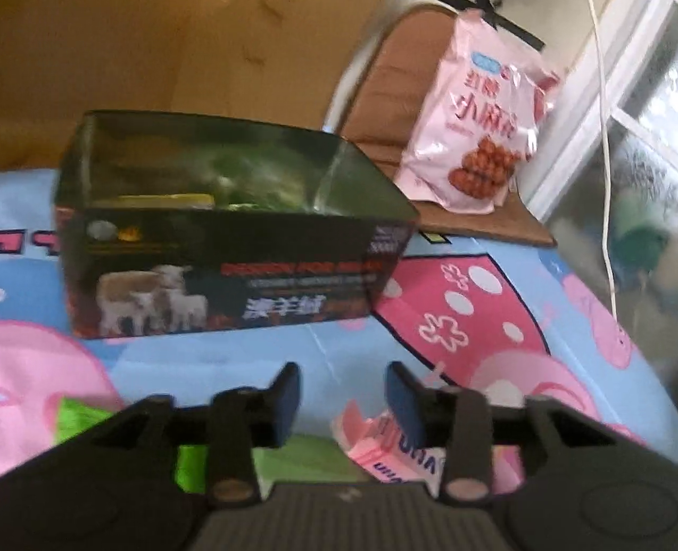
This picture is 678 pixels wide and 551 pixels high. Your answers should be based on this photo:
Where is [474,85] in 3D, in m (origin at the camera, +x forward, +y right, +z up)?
(0.362, 0.140, 0.198)

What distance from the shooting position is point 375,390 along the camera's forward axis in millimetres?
232

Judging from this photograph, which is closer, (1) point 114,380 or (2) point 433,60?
(1) point 114,380

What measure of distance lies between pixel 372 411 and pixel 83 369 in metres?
0.16

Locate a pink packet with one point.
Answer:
(381, 450)

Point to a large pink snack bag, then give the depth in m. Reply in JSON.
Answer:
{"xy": [478, 121], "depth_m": 0.385}

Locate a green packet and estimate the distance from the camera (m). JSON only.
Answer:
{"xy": [77, 416], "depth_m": 0.139}

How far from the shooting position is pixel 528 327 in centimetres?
34.1

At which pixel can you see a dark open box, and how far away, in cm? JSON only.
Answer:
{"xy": [234, 255], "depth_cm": 19.0}

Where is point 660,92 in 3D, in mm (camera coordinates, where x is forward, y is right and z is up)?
(438, 525, 303)

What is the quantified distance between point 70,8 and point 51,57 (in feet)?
0.15

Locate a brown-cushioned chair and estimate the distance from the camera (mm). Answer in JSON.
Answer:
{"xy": [381, 89], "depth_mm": 416}

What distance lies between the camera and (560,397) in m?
0.28

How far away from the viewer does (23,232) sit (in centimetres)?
21.3

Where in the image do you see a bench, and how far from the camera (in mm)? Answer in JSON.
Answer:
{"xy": [286, 350], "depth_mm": 230}

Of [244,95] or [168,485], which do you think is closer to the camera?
[168,485]

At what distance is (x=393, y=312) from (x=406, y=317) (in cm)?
1.2

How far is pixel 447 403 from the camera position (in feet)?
0.32

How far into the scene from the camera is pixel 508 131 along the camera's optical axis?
0.41 m

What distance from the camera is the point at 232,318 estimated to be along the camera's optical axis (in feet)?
0.72

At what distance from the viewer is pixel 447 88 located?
1.232 ft

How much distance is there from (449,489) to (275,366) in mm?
169

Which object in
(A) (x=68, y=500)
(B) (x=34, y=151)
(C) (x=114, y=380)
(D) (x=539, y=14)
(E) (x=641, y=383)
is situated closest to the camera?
(A) (x=68, y=500)
